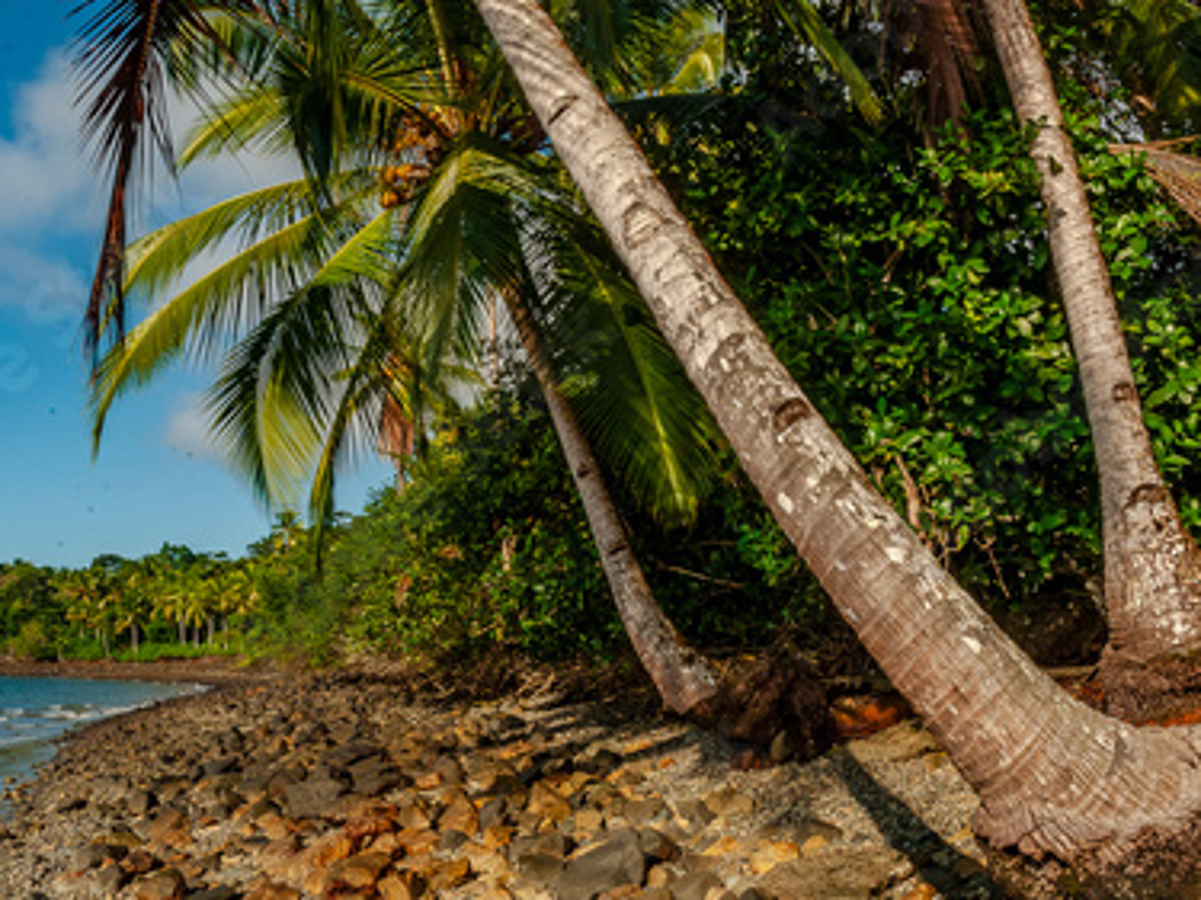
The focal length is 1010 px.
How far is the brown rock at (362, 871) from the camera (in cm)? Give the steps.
Opposite edges: (327, 870), (384, 871)
Physical size ~ 30.3 cm
Apparent size = sqrt((384 - 327)**2 + (871 - 870)**2) = 57 px
Depth = focal length * physical size / apparent size = 1010 * 30.3 / 57 = 536.9 cm
